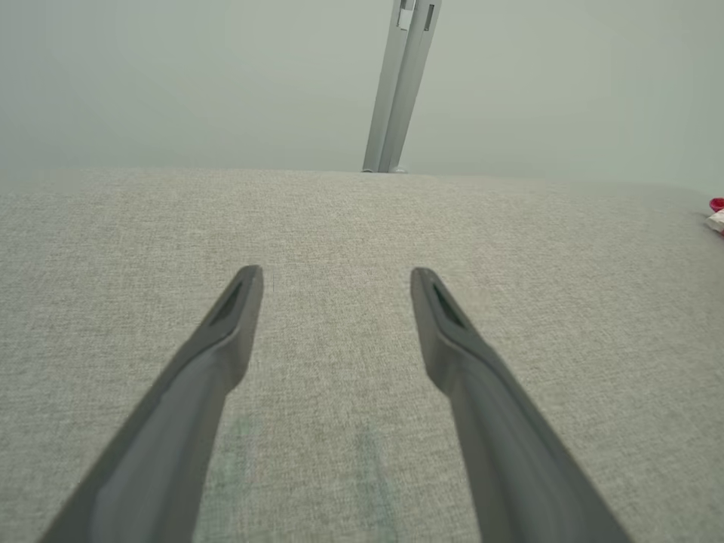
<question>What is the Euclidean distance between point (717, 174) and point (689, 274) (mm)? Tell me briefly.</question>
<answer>Taking depth into account, point (717, 174) and point (689, 274) are 904 mm apart.</answer>
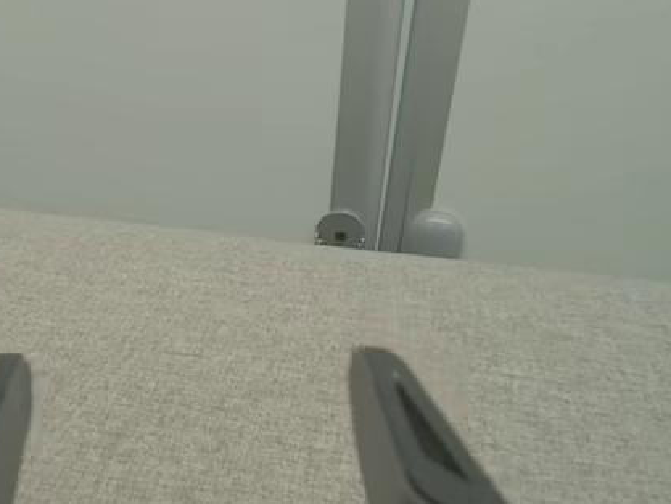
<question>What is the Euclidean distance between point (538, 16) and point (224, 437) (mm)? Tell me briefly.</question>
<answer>Taking depth into account, point (538, 16) and point (224, 437) are 414 mm apart.</answer>
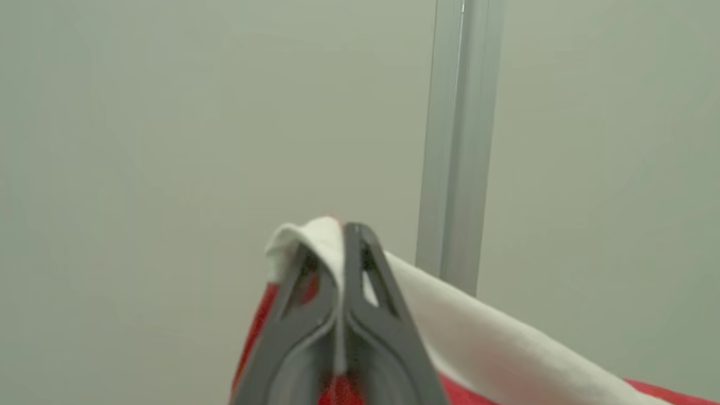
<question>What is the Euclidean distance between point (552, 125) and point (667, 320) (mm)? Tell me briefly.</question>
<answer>Taking depth into account, point (552, 125) and point (667, 320) are 277 mm apart.</answer>
